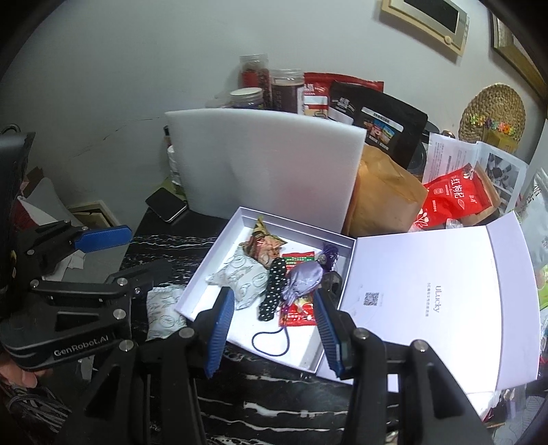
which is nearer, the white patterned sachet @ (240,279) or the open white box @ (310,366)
The open white box.

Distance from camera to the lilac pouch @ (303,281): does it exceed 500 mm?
Nope.

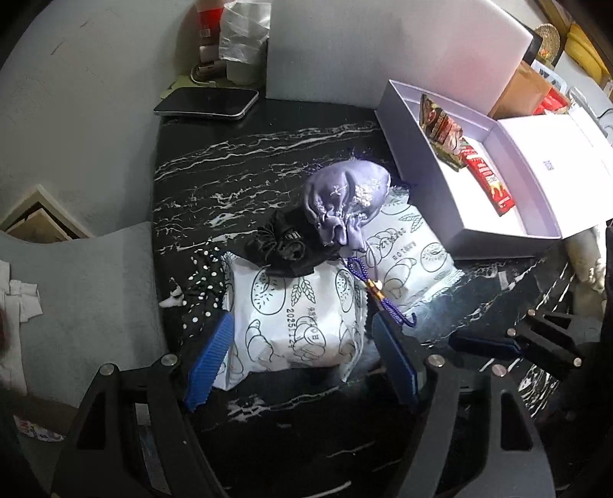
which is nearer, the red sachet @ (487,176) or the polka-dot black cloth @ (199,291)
The polka-dot black cloth.

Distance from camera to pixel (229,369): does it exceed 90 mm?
Yep.

